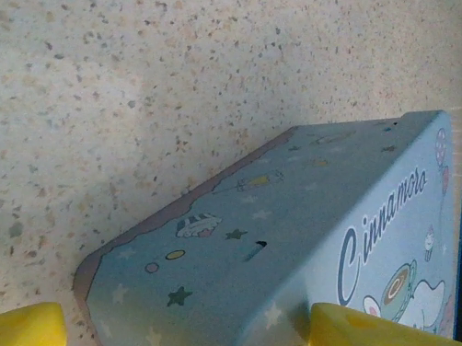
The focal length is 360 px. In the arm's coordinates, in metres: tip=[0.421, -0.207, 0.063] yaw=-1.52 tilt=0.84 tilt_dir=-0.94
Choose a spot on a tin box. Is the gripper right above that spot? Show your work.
Tin box: pixel (252, 274)
Going straight down, the gripper lands at: (183, 322)
Gap right in the image ≈ 0.013 m
Gap up in the image ≈ 0.013 m
Image right, in the arm's axes = (cos(yaw), sin(yaw)) = (cos(-1.52), sin(-1.52)) = (0.051, -0.999)
Image up, in the arm's axes = (-sin(yaw), cos(yaw)) = (0.999, 0.051)
Move = gap right * image right + gap up * image up = 0.013 * (0.051, -0.999) + 0.013 * (0.999, 0.051) = (0.014, -0.012) m
Target = tip + move = (0.421, -0.207) + (0.014, -0.012) = (0.435, -0.219) m
Length of the move = sqrt(0.014^2 + (-0.012)^2) = 0.018 m
Lined up (within 0.02 m)? 0.018 < 0.02, so yes
